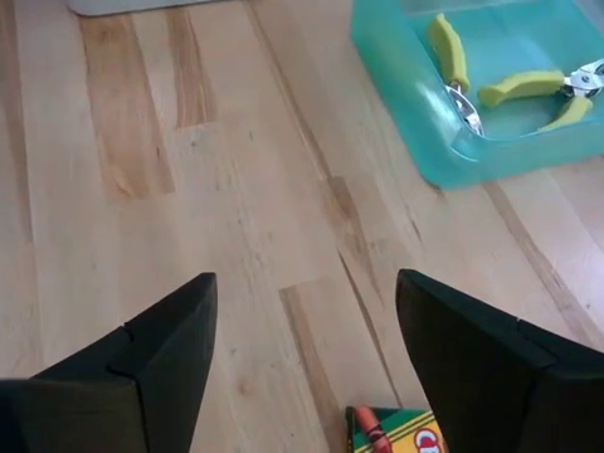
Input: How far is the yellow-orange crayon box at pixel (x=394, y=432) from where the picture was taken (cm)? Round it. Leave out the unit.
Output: 21
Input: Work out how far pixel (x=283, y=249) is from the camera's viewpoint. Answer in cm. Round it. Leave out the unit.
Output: 25
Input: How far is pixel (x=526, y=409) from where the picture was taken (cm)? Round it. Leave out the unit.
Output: 7
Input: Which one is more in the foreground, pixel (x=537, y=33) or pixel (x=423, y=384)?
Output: pixel (x=423, y=384)
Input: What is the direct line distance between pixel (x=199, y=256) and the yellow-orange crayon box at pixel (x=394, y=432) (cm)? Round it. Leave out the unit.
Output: 14
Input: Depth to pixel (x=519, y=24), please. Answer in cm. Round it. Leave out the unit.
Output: 38
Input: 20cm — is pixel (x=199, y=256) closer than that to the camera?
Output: No
